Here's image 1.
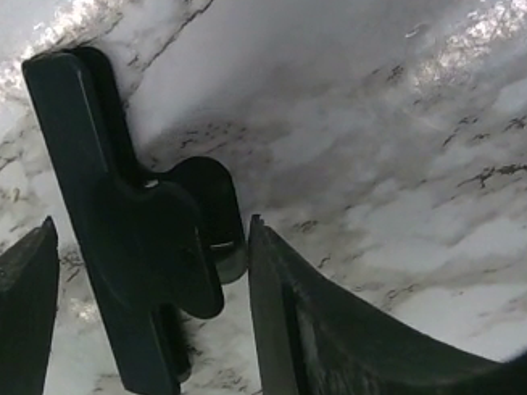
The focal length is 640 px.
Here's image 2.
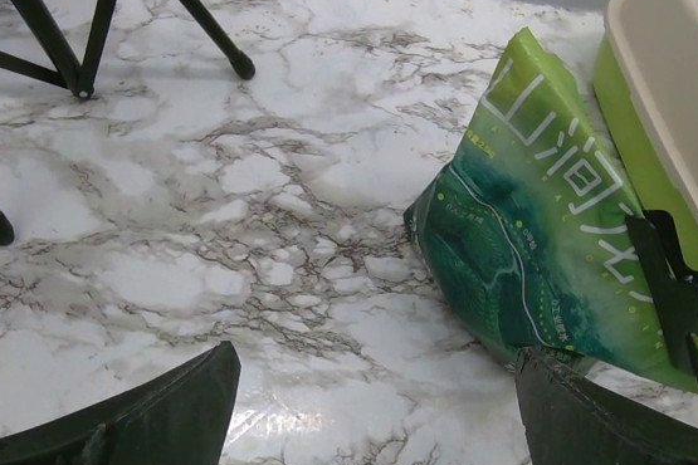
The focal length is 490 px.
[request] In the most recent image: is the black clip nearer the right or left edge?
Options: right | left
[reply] right
